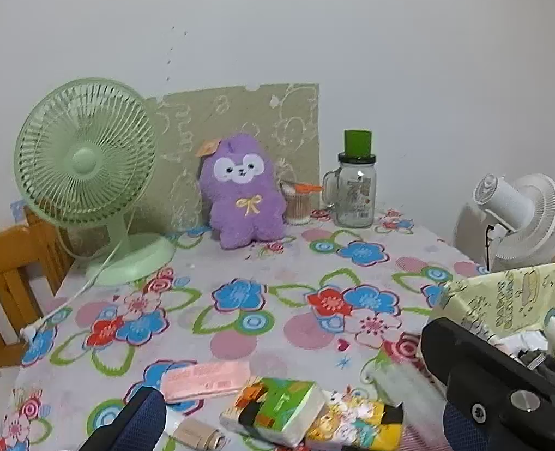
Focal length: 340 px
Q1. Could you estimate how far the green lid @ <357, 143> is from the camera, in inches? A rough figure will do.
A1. That's 23in.

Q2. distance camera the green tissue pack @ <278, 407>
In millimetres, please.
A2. Close to 221mm.

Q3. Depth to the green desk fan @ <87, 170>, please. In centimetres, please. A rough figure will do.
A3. It's about 39cm away.

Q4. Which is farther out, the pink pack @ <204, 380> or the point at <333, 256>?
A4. My answer is the point at <333, 256>.

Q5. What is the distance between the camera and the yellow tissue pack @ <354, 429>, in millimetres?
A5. The yellow tissue pack @ <354, 429> sits about 213mm away.

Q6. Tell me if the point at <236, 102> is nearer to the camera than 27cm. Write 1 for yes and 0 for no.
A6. 0

